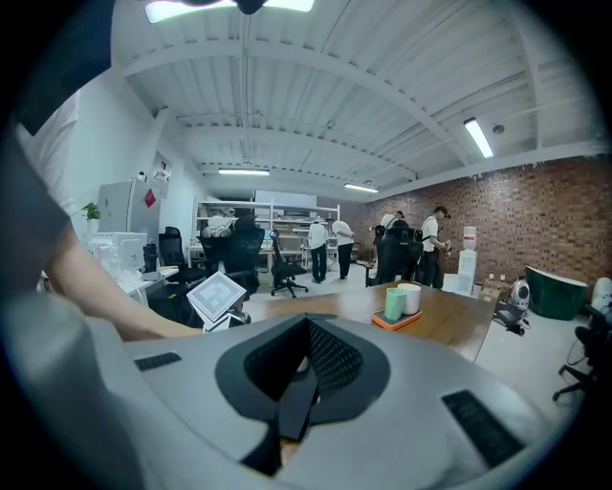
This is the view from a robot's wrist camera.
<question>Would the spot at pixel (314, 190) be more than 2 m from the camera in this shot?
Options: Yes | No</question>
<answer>Yes</answer>
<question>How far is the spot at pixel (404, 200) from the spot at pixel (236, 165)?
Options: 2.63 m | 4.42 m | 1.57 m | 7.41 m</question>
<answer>4.42 m</answer>
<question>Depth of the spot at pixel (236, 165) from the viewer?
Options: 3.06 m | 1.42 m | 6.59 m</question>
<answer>3.06 m</answer>
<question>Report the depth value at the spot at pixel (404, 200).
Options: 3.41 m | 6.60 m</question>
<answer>3.41 m</answer>
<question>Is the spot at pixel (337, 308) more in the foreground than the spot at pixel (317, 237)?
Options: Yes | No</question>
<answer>Yes</answer>
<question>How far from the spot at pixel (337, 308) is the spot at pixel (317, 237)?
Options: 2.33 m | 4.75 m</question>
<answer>2.33 m</answer>
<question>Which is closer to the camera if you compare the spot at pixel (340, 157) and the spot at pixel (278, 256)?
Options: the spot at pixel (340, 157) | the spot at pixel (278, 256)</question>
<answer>the spot at pixel (278, 256)</answer>
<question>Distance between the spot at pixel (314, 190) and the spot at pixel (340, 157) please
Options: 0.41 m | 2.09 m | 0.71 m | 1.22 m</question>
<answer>1.22 m</answer>
